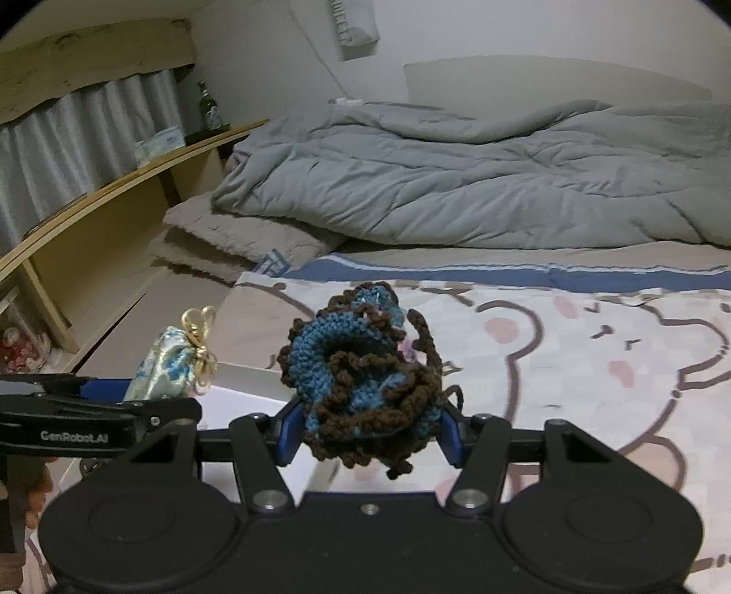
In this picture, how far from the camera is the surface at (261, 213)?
66.7 centimeters from the camera.
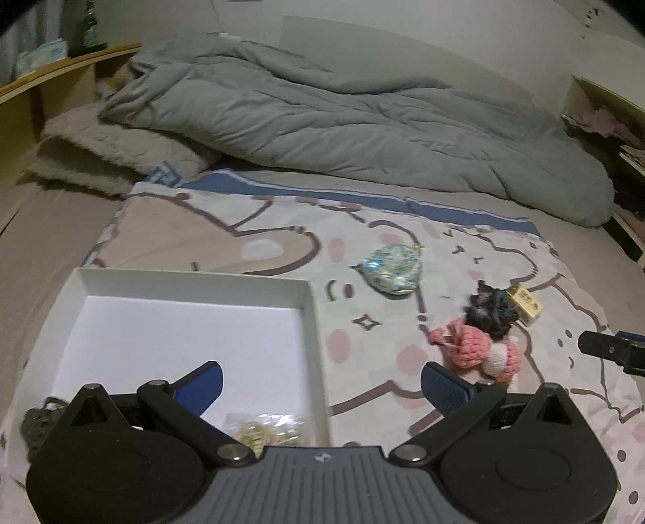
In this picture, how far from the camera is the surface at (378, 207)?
55.4 centimeters from the camera.
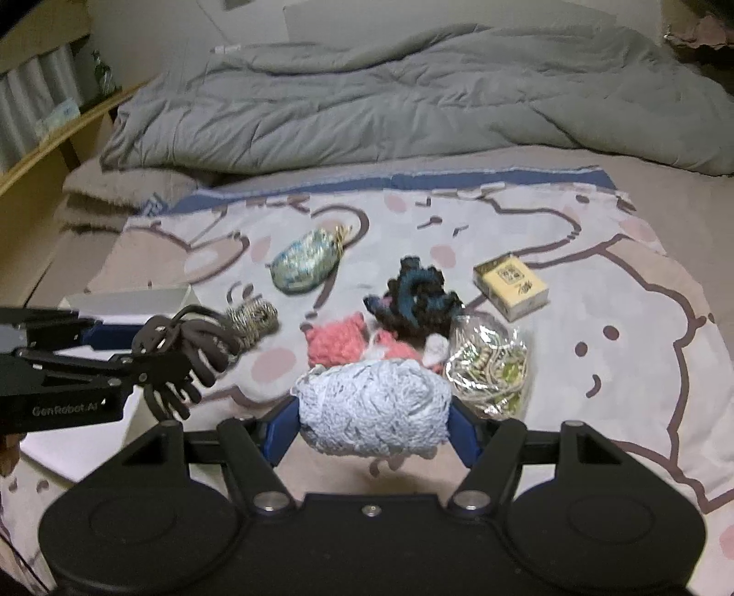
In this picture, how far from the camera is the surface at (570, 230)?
39.4 centimeters from the camera.
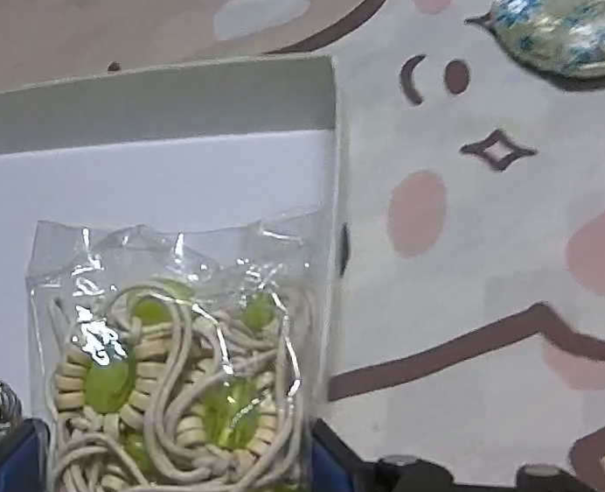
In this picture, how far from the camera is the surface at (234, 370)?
13.0 centimeters from the camera.
